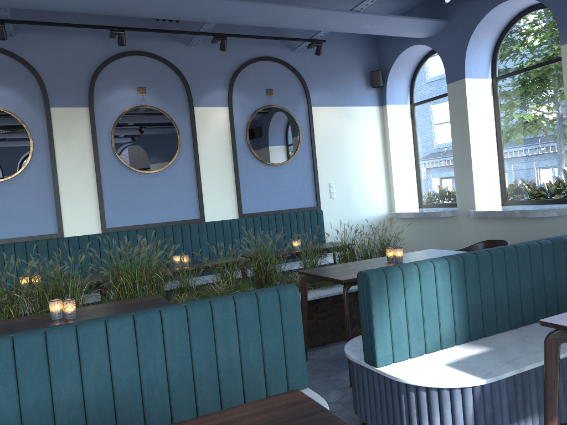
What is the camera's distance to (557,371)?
6.77 feet

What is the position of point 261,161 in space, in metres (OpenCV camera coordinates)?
(-0.31, -0.71, 6.90)

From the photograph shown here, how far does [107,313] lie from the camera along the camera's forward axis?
3.07 m

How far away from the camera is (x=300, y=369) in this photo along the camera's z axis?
7.67ft

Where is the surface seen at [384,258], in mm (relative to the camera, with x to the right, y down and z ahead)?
(895, 409, 4347)

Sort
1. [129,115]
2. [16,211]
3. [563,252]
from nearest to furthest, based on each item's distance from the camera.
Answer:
[563,252]
[16,211]
[129,115]

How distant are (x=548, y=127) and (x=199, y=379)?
5.41 meters

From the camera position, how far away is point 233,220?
6637 millimetres

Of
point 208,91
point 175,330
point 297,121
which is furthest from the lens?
point 297,121

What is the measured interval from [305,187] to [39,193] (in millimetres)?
3502

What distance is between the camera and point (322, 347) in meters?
4.41

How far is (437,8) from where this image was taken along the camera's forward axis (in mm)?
6581

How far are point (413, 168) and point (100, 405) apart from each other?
6.79m

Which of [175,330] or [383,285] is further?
[383,285]

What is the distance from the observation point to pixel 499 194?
6510mm

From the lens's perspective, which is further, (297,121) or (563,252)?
(297,121)

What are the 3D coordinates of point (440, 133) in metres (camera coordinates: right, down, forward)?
(2.37, -1.19, 7.42)

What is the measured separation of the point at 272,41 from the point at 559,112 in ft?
12.6

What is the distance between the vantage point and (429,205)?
7.76m

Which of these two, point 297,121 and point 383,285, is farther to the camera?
point 297,121

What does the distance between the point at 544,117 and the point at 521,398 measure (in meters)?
4.49

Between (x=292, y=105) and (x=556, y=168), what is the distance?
3515 mm

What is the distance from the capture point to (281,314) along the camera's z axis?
231 centimetres
